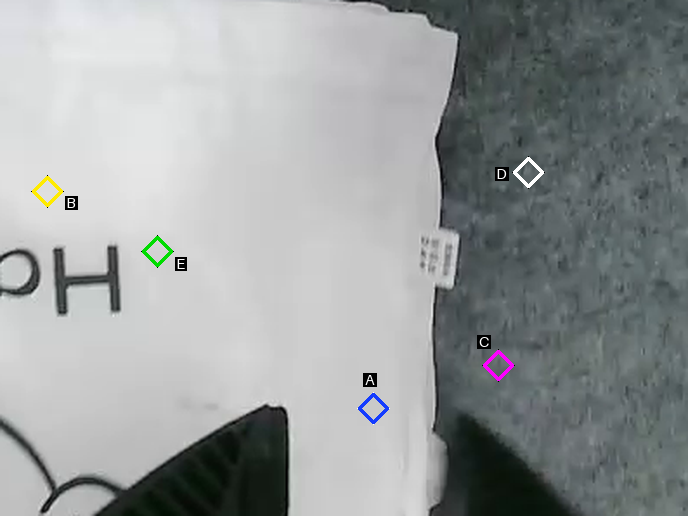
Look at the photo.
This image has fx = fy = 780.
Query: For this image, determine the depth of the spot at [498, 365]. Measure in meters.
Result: Roughly 0.240 m from the viewpoint.
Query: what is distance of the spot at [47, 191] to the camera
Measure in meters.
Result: Its depth is about 0.201 m.
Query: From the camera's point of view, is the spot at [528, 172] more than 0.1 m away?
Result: yes
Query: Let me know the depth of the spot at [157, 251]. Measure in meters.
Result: Looks like 0.208 m.
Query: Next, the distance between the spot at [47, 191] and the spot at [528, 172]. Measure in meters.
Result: 0.135 m
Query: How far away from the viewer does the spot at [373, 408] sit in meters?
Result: I'd estimate 0.221 m.
